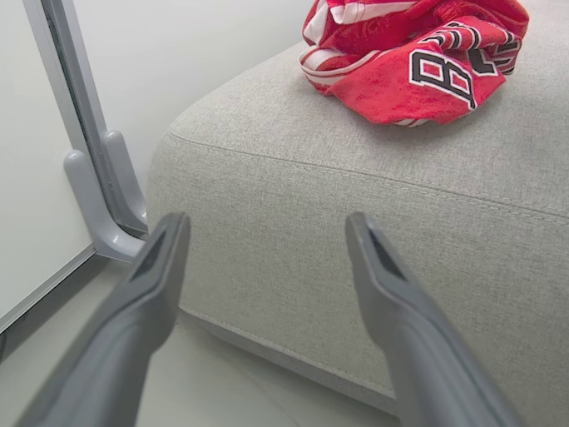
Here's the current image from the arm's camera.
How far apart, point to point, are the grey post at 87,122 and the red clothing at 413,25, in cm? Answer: Close to 51.0cm.
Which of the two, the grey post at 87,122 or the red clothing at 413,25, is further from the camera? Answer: That would be the grey post.
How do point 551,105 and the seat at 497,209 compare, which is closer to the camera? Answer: The seat at 497,209.
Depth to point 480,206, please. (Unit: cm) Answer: 28.7cm.
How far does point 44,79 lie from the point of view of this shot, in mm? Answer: 536mm, roughly.
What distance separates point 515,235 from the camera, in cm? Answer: Roughly 27.7cm.
